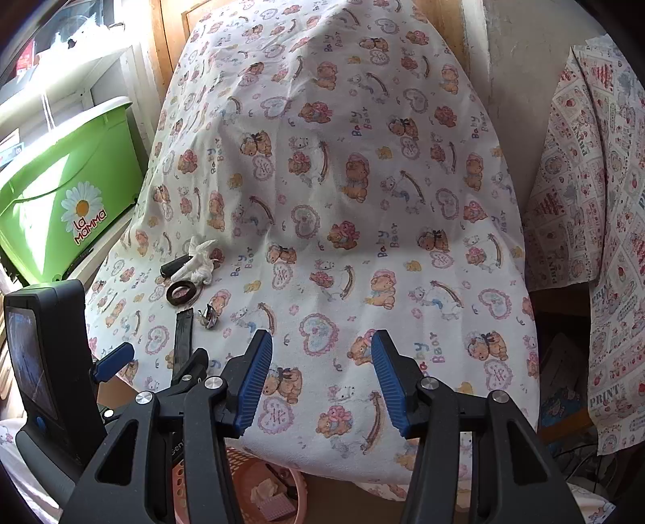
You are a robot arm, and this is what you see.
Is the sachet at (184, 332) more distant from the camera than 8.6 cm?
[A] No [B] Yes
B

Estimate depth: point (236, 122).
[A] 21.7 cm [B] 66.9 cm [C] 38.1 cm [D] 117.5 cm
A

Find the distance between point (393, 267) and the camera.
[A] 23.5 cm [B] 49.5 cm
A

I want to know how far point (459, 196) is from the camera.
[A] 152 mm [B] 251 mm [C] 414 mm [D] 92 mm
B

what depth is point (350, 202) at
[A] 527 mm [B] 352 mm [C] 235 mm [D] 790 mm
C

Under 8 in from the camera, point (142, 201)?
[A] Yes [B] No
B

